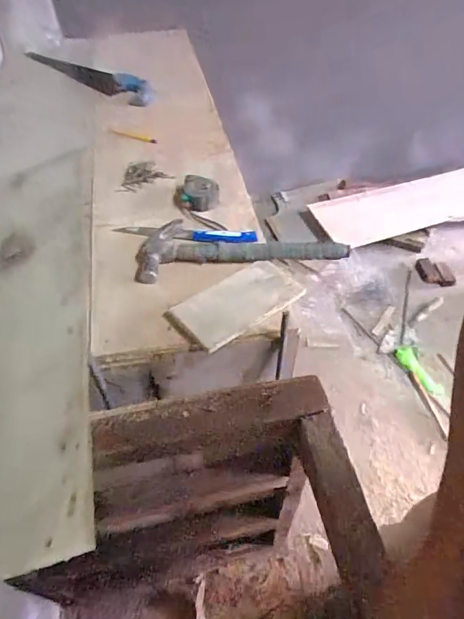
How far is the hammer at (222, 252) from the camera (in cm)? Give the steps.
Edges: (135, 274), (350, 247)
Real span across the view ≈ 36.3 cm
Apparent span = √((350 - 135)² + (274 - 247)²) = 217 px
Focal length ≈ 430 px
Depth = focal length × real span / apparent span = 430 × 36.3 / 217 = 71.9 cm
